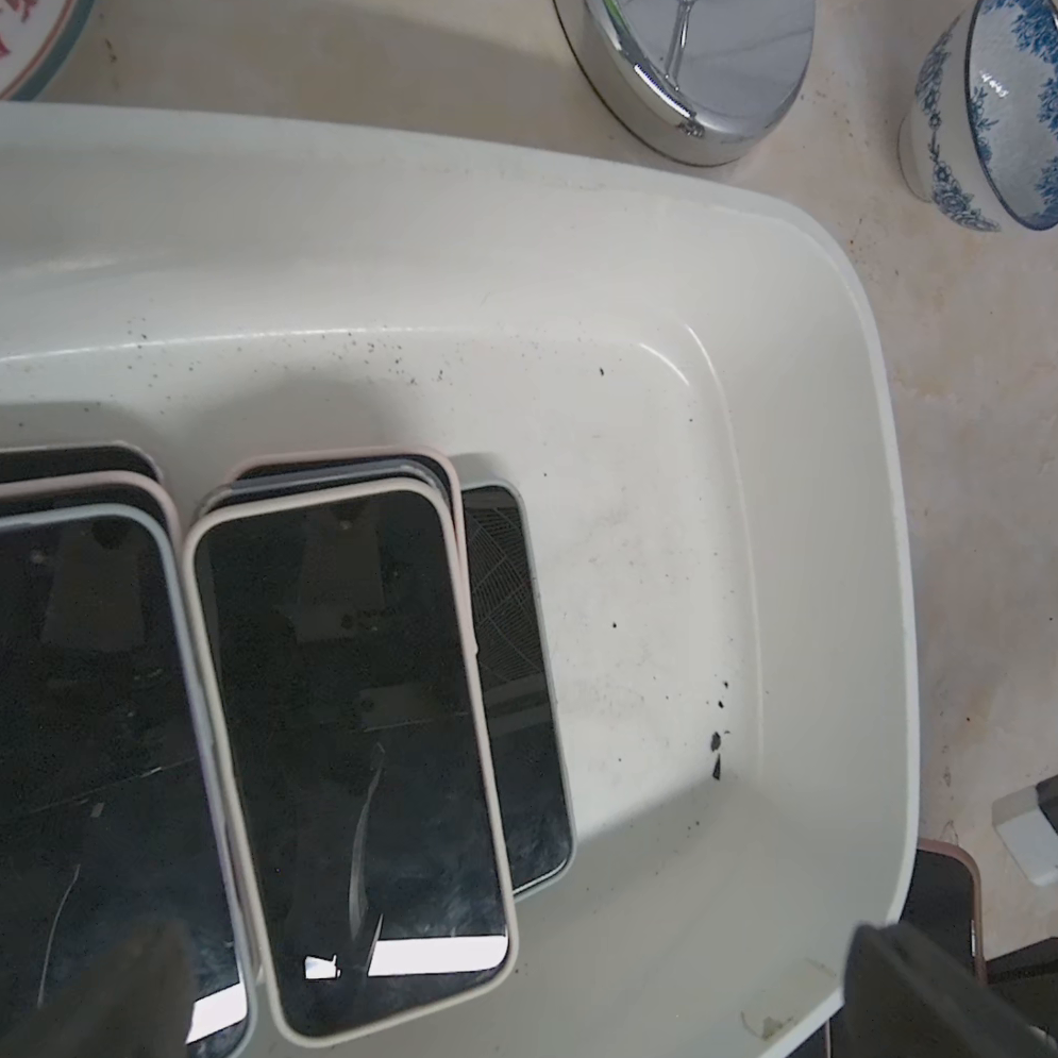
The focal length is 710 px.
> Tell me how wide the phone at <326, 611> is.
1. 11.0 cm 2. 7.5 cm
2
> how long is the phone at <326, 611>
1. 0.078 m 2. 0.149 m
2
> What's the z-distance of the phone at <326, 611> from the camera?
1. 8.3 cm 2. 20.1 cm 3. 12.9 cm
2
